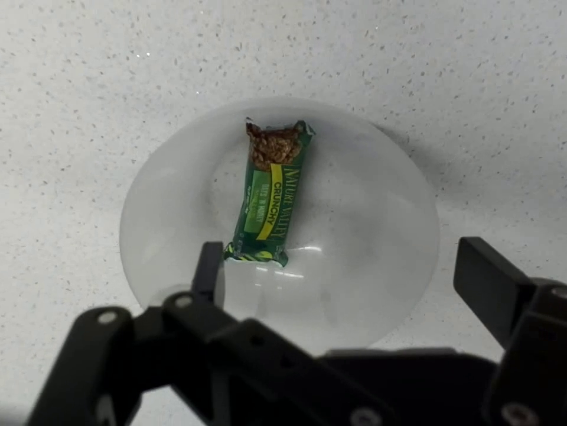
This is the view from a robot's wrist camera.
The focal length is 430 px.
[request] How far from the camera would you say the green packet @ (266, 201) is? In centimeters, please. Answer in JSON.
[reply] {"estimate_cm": 28.7}
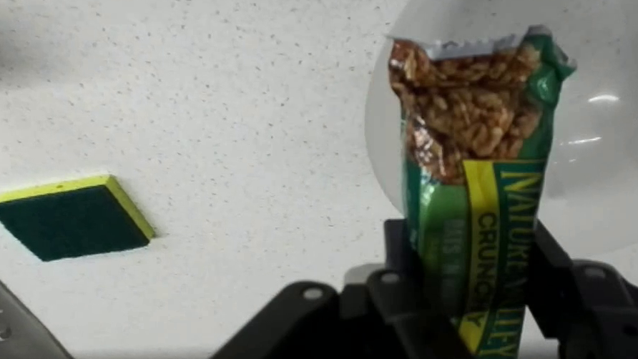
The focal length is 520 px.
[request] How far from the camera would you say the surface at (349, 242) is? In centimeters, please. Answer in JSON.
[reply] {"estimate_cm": 45.4}
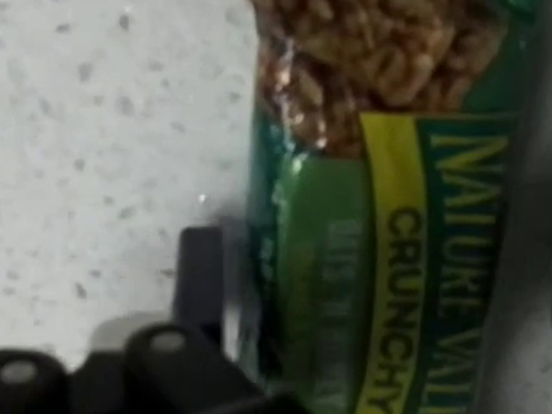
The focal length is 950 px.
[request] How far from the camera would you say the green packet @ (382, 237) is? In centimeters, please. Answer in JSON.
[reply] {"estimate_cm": 14.4}
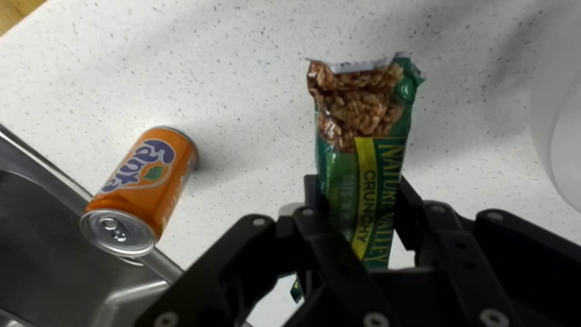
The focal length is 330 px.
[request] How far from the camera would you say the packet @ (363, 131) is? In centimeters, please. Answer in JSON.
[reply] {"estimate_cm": 12.8}
